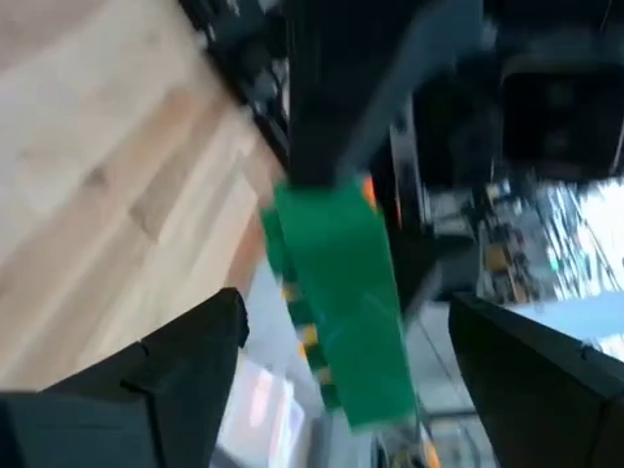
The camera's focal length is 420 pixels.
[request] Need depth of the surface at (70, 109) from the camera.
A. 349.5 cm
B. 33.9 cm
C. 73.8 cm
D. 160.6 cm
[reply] B. 33.9 cm
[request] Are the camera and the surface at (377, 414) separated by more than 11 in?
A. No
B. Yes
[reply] A. No
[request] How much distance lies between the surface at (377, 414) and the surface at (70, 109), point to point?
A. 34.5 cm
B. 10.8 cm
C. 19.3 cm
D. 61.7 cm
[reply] A. 34.5 cm
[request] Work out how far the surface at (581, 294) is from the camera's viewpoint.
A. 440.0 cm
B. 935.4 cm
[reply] A. 440.0 cm
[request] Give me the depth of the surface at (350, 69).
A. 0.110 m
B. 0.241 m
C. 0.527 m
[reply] A. 0.110 m
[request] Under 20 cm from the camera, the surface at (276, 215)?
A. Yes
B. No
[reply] A. Yes
